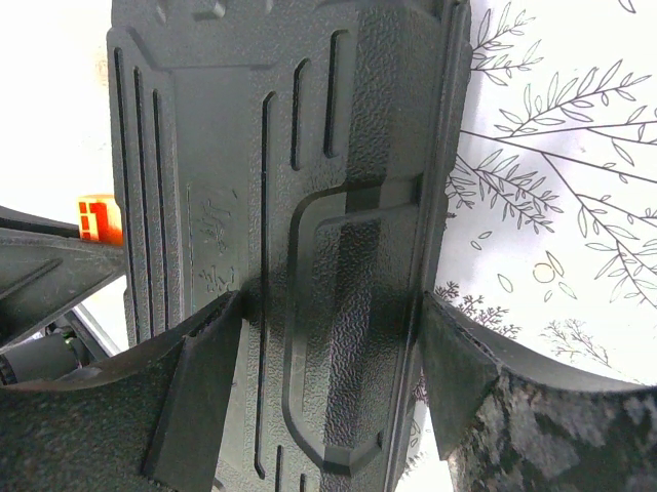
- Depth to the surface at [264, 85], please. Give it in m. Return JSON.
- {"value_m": 0.116}
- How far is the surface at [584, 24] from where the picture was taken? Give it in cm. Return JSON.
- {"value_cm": 12.0}
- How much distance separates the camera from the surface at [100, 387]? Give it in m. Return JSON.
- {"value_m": 0.061}
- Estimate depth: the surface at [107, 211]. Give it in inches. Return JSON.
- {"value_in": 8.0}
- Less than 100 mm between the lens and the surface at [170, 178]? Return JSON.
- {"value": false}
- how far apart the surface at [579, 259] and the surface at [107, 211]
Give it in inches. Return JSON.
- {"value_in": 8.3}
